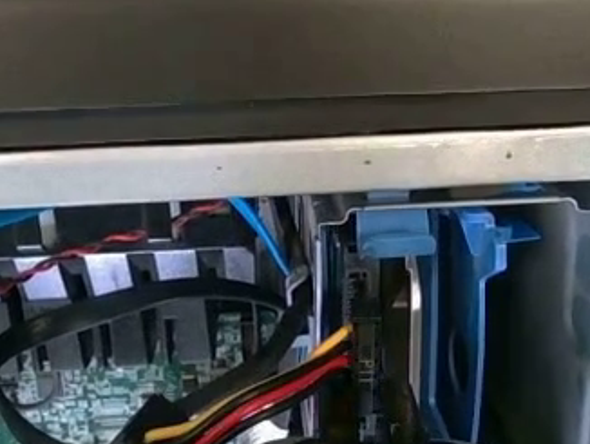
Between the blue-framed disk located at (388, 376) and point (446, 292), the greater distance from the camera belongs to point (446, 292).
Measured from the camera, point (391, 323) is 17.0 cm away.
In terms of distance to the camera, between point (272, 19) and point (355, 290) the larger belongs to point (355, 290).
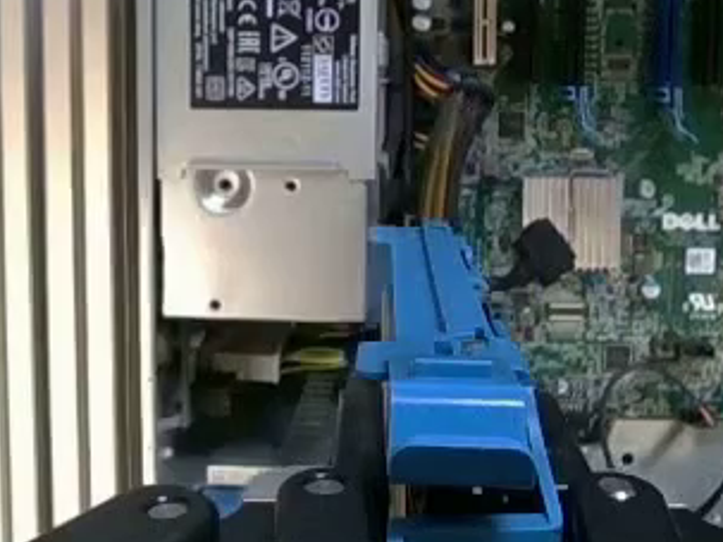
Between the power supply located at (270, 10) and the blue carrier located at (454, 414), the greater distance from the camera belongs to the power supply.
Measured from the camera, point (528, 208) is 41.9 cm away.
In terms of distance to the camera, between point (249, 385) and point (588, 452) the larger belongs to point (588, 452).
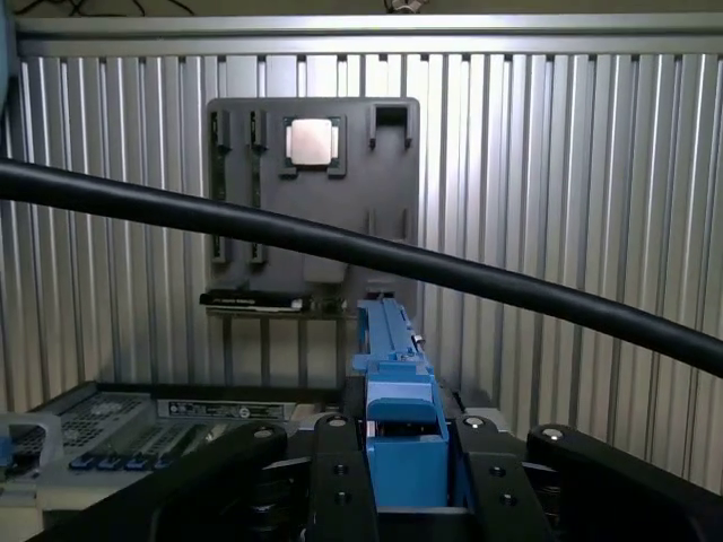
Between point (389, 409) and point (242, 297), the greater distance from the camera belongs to point (242, 297).
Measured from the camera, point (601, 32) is 42.6 cm away.
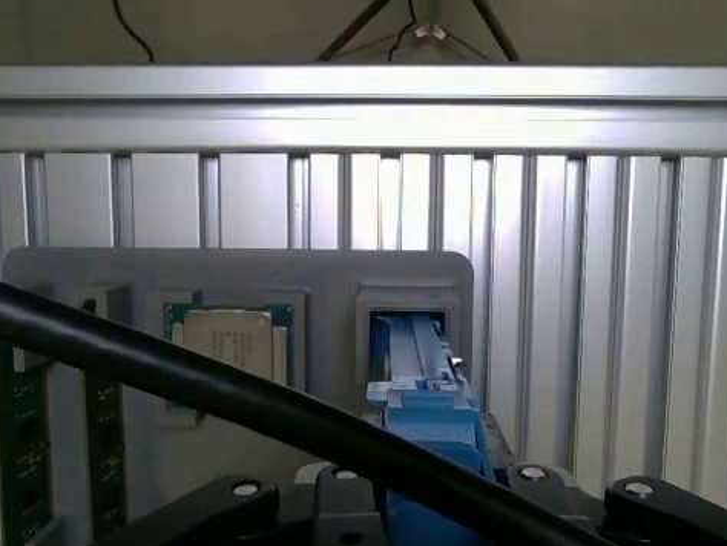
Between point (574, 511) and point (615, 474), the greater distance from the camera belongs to point (615, 474).
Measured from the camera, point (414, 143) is 26.1 cm away.
